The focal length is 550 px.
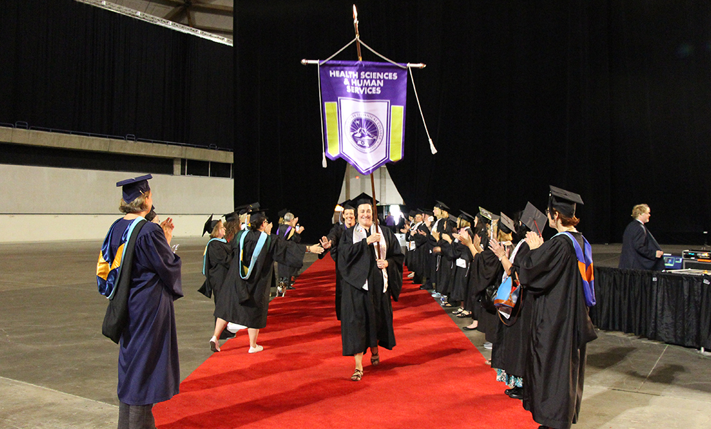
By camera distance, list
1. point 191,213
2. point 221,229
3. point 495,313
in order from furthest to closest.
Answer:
point 191,213, point 221,229, point 495,313

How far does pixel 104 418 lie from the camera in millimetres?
3938

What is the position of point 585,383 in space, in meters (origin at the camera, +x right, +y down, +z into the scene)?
(1.98, 1.45, 4.69)

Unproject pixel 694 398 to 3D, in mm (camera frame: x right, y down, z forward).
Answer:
(2647, 1440, 4257)

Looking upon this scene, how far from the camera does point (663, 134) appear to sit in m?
16.5

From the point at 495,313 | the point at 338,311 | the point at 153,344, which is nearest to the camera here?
the point at 153,344

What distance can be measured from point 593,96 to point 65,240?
72.1 feet

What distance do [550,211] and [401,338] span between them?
3.35 metres

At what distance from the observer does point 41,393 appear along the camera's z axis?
4432 mm

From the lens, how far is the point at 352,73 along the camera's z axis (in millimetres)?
6954

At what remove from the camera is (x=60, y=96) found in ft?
86.1

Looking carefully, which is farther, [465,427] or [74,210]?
[74,210]

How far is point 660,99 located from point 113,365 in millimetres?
16918

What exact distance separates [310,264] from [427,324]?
9.00 meters

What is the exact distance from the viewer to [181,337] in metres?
6.60

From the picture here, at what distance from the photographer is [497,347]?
181 inches

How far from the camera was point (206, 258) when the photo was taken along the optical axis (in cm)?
702

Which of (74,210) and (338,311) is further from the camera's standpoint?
(74,210)

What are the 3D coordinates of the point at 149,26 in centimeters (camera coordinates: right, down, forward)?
(-1098, -1001, 2911)

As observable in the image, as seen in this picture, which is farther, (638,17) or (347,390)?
(638,17)

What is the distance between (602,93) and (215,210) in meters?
19.6

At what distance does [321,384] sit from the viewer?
4.73 m

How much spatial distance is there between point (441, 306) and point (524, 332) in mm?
4935
